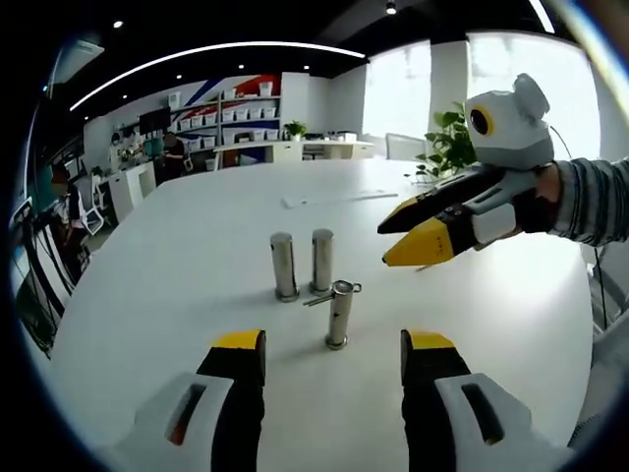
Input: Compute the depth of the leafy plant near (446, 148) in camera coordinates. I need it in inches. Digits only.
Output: 26.0
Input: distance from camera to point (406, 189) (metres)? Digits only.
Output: 0.601
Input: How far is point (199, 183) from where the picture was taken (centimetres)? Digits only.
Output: 63.0
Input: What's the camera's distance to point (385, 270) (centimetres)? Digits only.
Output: 24.6
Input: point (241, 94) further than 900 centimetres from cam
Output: No.
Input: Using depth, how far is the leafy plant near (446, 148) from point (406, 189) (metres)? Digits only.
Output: 0.302
